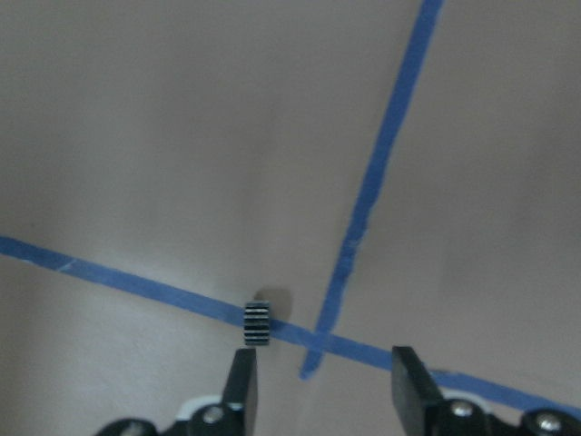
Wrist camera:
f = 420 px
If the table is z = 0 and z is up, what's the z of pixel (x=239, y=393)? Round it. 10 centimeters
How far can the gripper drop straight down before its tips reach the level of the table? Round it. 6 centimeters
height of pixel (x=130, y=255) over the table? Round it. 0 centimeters
